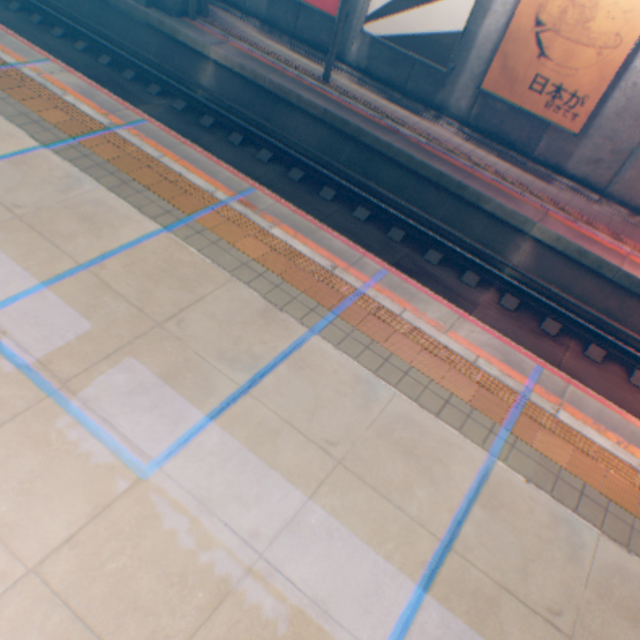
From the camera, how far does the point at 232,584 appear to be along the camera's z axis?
4.84m

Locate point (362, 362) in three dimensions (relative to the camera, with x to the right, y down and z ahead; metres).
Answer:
(0.60, 0.63, 7.51)

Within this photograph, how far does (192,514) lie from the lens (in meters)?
5.23

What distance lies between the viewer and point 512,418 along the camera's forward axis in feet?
24.5

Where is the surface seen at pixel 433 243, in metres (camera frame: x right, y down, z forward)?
(2.65, -1.75, 12.43)

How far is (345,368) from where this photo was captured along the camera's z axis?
729 cm

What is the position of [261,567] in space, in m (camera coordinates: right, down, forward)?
(-0.59, 2.49, 5.03)

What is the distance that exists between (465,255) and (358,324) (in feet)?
16.7

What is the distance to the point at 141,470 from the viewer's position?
5425mm

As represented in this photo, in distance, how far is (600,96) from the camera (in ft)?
40.2

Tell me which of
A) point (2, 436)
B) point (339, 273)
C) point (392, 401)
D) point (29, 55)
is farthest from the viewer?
point (29, 55)

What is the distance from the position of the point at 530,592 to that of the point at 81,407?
5.41 m

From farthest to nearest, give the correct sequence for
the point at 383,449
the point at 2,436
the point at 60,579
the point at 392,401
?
the point at 392,401 → the point at 383,449 → the point at 2,436 → the point at 60,579

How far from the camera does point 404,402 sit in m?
7.11

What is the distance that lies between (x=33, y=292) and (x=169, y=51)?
11.7 metres

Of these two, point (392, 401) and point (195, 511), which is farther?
point (392, 401)

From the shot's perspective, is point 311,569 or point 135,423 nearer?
point 311,569

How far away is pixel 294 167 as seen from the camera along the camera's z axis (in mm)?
13712

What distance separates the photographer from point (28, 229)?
765cm

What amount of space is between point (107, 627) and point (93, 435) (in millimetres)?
2006

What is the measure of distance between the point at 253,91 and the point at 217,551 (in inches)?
514

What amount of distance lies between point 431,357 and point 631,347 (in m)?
6.55

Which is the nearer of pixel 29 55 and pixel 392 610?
pixel 392 610
